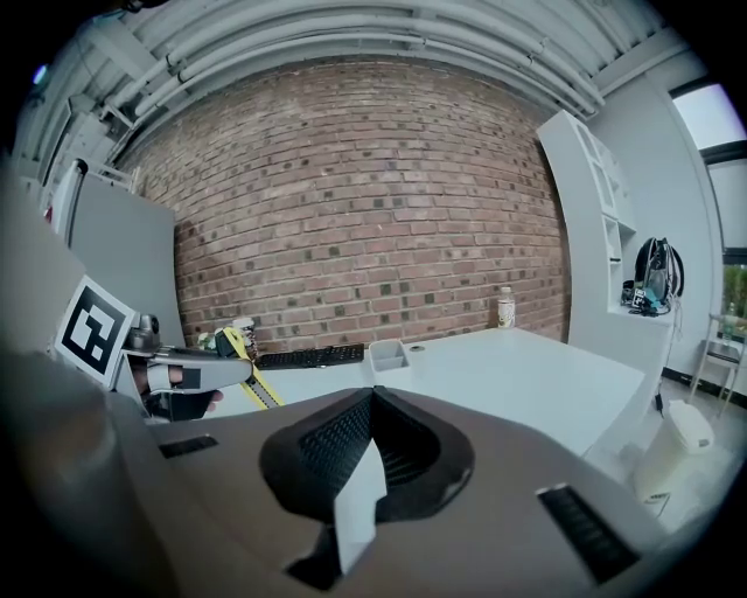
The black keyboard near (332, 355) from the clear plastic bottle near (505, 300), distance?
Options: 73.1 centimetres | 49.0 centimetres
73.1 centimetres
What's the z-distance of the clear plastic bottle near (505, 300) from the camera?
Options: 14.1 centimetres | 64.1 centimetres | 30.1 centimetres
64.1 centimetres
